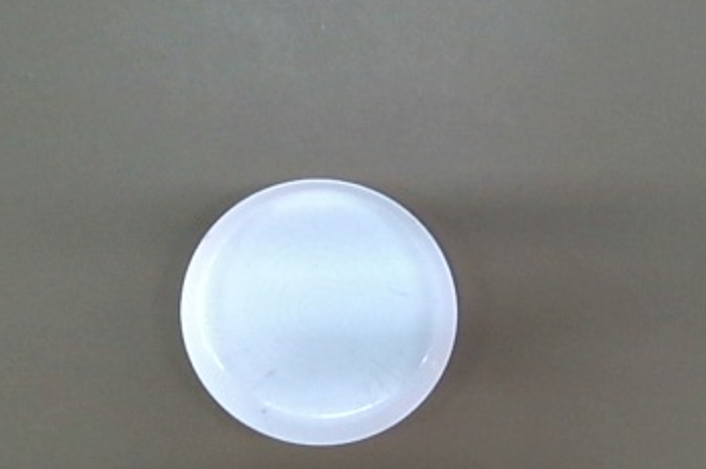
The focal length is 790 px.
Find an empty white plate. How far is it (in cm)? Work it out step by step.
Location: (318, 308)
Edge pixels: (181, 313), (458, 313)
Apparent size = 458 - 181 = 277 px
Real size ≈ 18.7 cm
Depth = focal length × real size / apparent size = 790 × 18.7 / 277 = 53.3 cm
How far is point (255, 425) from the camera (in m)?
0.545
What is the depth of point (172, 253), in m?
0.534
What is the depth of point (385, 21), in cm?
50.8
